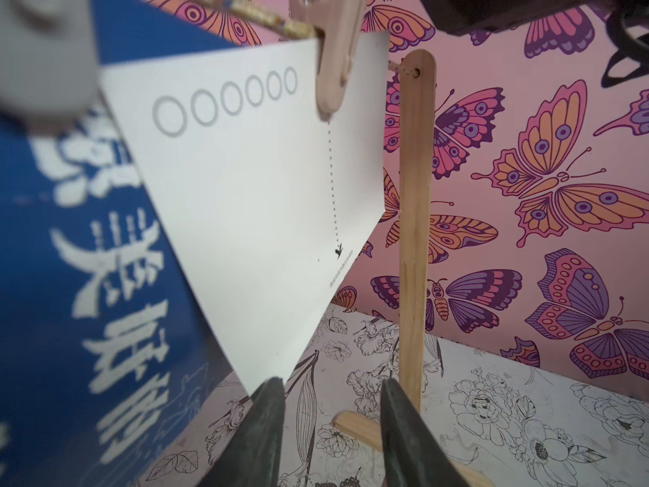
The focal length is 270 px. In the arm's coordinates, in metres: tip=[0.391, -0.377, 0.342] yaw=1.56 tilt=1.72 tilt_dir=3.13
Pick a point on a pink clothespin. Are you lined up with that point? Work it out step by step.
Pink clothespin: at (336, 22)
Going straight down, the gripper lands: below the picture
Error right in the picture ≈ 0.007 m
Error up in the picture ≈ 0.025 m
Picture right, in the arm's axes = (cos(yaw), sin(yaw)) = (cos(1.56), sin(1.56)) = (0.011, 1.000)
Picture up, in the arm's axes = (-sin(yaw), cos(yaw)) = (-1.000, 0.011)
Move = error right * picture right + error up * picture up = 0.007 * (0.011, 1.000) + 0.025 * (-1.000, 0.011) = (-0.025, 0.007) m
New position = tip + move = (0.391, -0.377) + (-0.025, 0.007) = (0.366, -0.370) m
Distance to move = sqrt((-0.025)^2 + 0.007^2) = 0.026 m
Lined up (within 0.02 m)? 0.026 >= 0.02, so no
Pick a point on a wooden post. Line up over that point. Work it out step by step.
Wooden post: at (417, 68)
Going straight down, the gripper lands: below the picture
Error right in the picture ≈ 0.070 m
Error up in the picture ≈ 0.162 m
Picture right, in the arm's axes = (cos(yaw), sin(yaw)) = (cos(1.56), sin(1.56)) = (0.011, 1.000)
Picture up, in the arm's axes = (-sin(yaw), cos(yaw)) = (-1.000, 0.011)
Move = error right * picture right + error up * picture up = 0.070 * (0.011, 1.000) + 0.162 * (-1.000, 0.011) = (-0.161, 0.072) m
New position = tip + move = (0.391, -0.377) + (-0.161, 0.072) = (0.230, -0.305) m
Distance to move = sqrt((-0.161)^2 + 0.072^2) = 0.176 m
Lined up already (within 0.02 m)? 0.176 >= 0.02, so no
